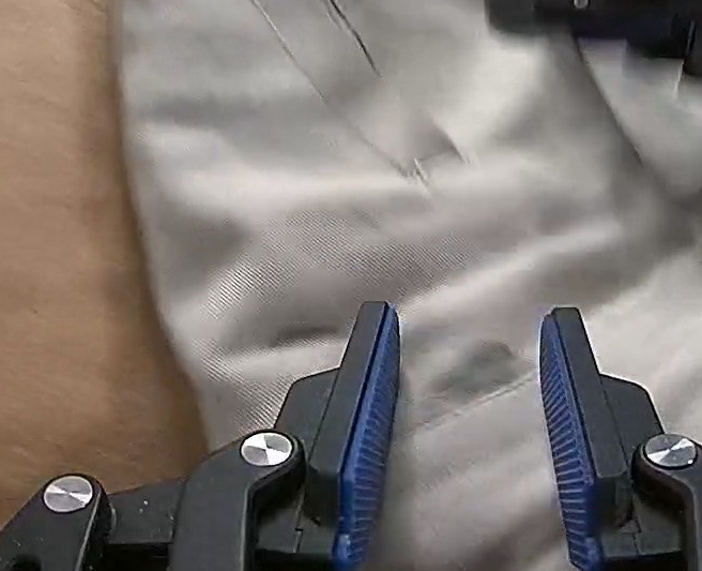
Compare the spot at (x=137, y=541) with the spot at (x=490, y=517): which one is closer to the camera?
The spot at (x=137, y=541), it seems.
If you measured straight from the spot at (x=137, y=541) to the spot at (x=490, y=517) with a ruler, what would you get?
It comes to 7.3 centimetres.
Find the depth of the spot at (x=365, y=437).
It's roughly 9.4 centimetres from the lens.
Give an estimate of the distance between the spot at (x=365, y=437) and the spot at (x=363, y=530).
My estimate is 1.4 centimetres.
between the spot at (x=203, y=332) and the spot at (x=665, y=565) which is further from camera
The spot at (x=203, y=332) is further away.
